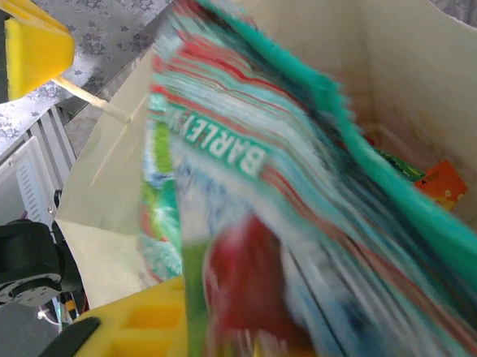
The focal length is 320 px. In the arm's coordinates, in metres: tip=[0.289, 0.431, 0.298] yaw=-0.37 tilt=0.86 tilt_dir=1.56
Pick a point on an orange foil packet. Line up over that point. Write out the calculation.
Orange foil packet: pixel (441, 182)
Spot straight below the gripper: (328, 276)
Gap right in the image: about 0.085 m
Gap up in the image: about 0.050 m
Image right, in the arm's axes = (cos(yaw), sin(yaw)) = (cos(-0.37), sin(-0.37)) = (0.932, -0.362)
Image up, in the arm's axes = (-sin(yaw), cos(yaw)) = (0.362, 0.932)
Move = gap right * image right + gap up * image up = 0.085 * (0.932, -0.362) + 0.050 * (0.362, 0.932) = (0.097, 0.016) m
Target = tip + move = (0.289, 0.431) + (0.097, 0.016) = (0.386, 0.447) m
Length of the move = sqrt(0.097^2 + 0.016^2) = 0.098 m
Lined up before the move (within 0.02 m)? 0.098 >= 0.02, so no
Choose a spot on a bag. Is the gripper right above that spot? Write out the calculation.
Bag: pixel (355, 23)
Spot straight below the gripper: (328, 276)
Gap right in the image: about 0.053 m
Gap up in the image: about 0.130 m
Image right, in the arm's axes = (cos(yaw), sin(yaw)) = (cos(-0.37), sin(-0.37)) = (0.932, -0.362)
Image up, in the arm's axes = (-sin(yaw), cos(yaw)) = (0.362, 0.932)
Move = gap right * image right + gap up * image up = 0.053 * (0.932, -0.362) + 0.130 * (0.362, 0.932) = (0.096, 0.102) m
Target = tip + move = (0.289, 0.431) + (0.096, 0.102) = (0.385, 0.533) m
Length of the move = sqrt(0.096^2 + 0.102^2) = 0.140 m
Lined up (within 0.02 m)? 0.140 >= 0.02, so no
